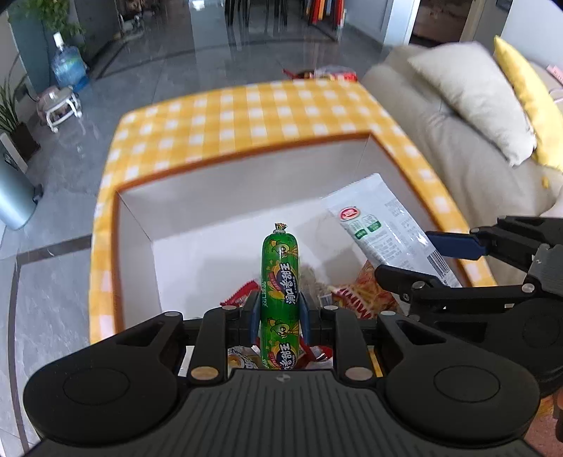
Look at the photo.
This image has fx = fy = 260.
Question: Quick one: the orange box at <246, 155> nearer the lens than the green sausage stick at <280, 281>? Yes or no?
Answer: No.

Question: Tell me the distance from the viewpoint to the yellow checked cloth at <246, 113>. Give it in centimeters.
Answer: 45.9

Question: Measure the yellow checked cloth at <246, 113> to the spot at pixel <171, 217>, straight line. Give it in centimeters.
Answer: 27.9

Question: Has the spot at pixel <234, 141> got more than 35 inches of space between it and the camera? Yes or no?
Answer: No.

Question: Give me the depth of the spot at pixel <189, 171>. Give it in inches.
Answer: 9.5

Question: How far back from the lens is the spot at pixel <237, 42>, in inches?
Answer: 66.7

